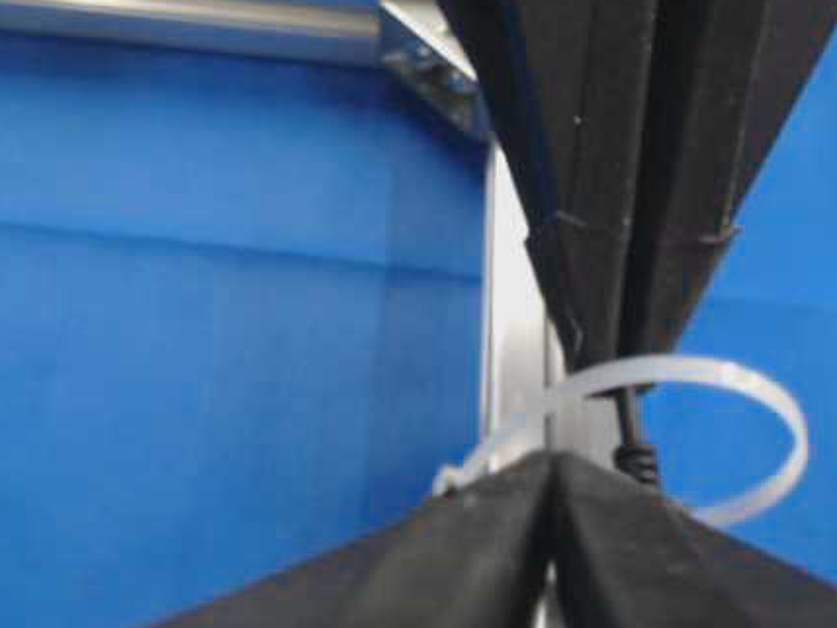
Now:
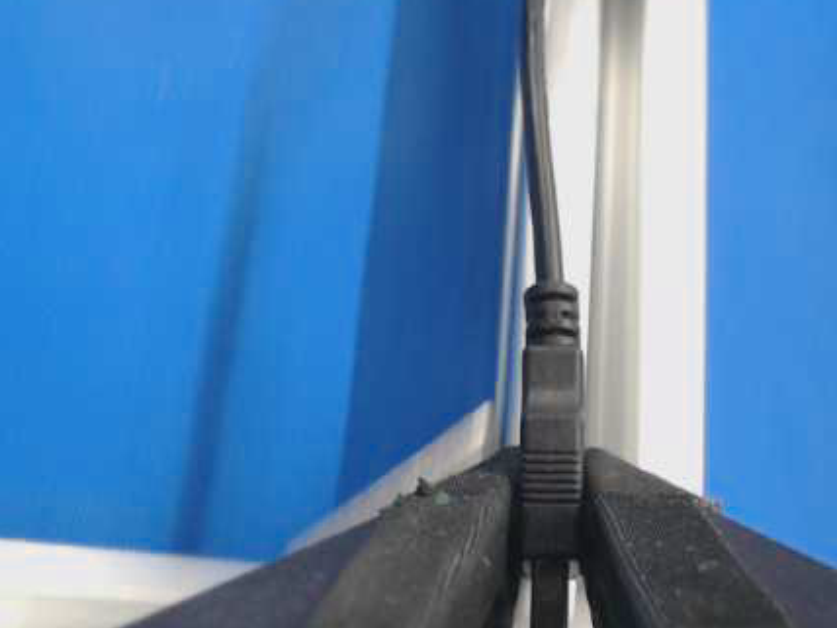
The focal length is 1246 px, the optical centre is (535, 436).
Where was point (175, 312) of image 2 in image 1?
out of view
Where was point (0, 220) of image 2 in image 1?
out of view
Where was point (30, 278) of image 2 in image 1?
out of view
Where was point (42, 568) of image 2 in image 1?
out of view
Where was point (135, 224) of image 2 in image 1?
out of view
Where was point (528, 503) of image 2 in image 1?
moved
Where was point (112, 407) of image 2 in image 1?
out of view
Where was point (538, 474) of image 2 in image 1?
moved
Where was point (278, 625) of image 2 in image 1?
on the gripper
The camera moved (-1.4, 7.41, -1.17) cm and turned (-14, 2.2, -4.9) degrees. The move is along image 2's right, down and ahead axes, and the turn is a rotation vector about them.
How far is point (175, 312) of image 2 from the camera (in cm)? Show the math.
Same point in image 1: out of view, so can't triangulate
Estimated depth ≈ 20.4 cm
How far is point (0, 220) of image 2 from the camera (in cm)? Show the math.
Same point in image 1: out of view, so can't triangulate
Estimated depth ≈ 20.4 cm
